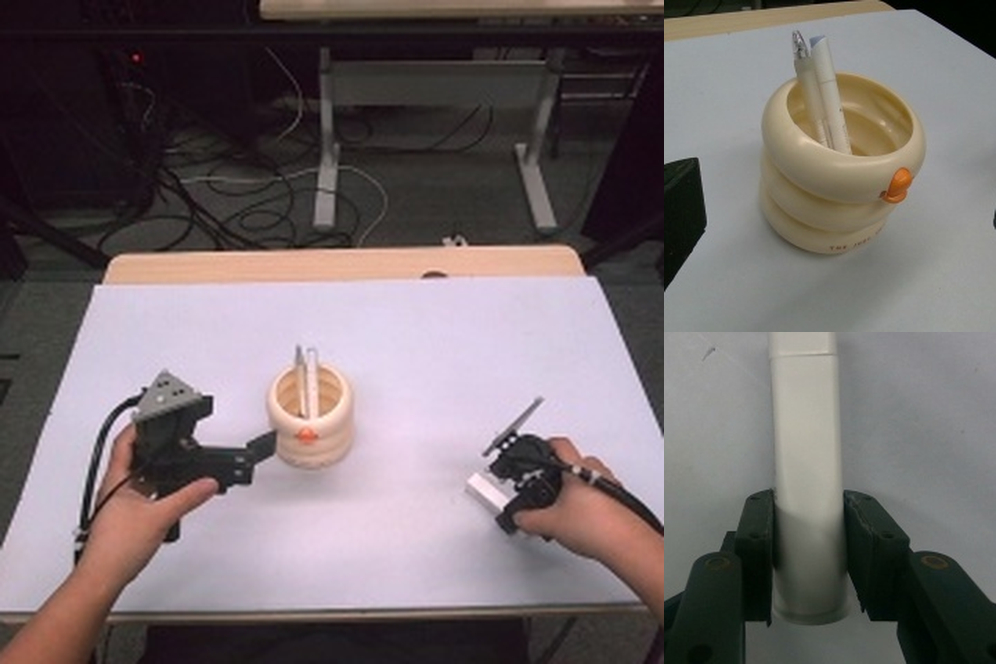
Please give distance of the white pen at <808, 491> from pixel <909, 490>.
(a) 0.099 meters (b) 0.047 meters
(b)
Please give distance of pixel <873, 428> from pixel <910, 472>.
0.020 meters
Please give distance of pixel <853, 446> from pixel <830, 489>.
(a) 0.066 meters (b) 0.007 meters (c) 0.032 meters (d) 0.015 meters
(c)
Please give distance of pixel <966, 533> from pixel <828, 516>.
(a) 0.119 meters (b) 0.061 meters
(b)
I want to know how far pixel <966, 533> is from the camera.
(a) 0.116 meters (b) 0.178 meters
(a)
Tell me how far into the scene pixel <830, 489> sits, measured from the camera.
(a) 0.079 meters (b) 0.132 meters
(a)
